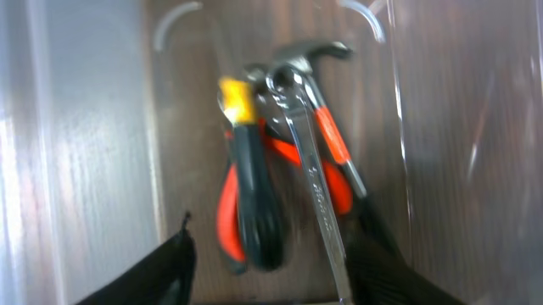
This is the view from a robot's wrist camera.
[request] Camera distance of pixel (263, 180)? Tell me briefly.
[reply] About 135 millimeters.
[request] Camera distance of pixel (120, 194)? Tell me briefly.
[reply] About 166 millimeters.
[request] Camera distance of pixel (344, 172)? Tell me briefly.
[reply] About 168 millimeters.
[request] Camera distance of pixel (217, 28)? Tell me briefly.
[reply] About 172 millimeters.
